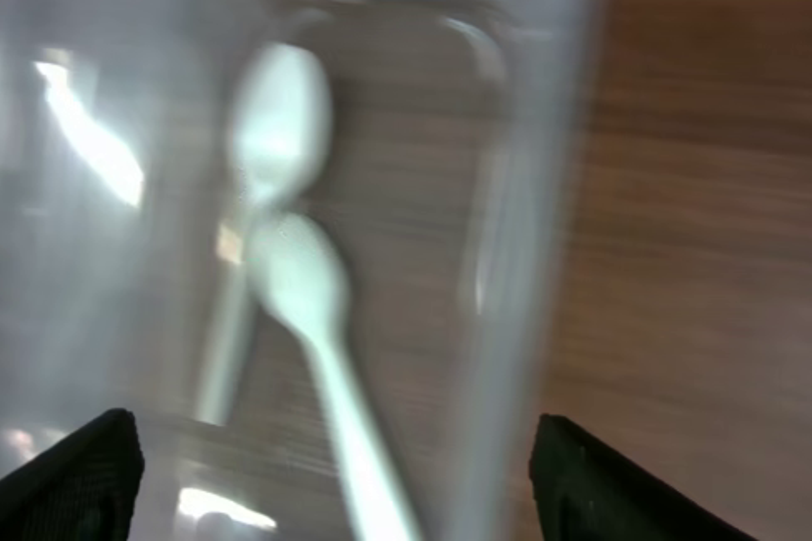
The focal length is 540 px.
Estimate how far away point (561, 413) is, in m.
0.217
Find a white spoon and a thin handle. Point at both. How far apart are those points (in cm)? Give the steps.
White spoon: at (297, 267), depth: about 23.1 cm
Thin handle: at (378, 501), depth: about 22.8 cm
Difference in the image plane: about 10.5 cm
Depth difference = 23.1 - 22.8 = 0.3 cm
Total distance = sqrt(difference in the image plane^2 + depth difference^2) = sqrt(10.5^2 + 0.3^2) = 10.5 cm
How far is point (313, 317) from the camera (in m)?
0.229
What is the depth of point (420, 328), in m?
0.229
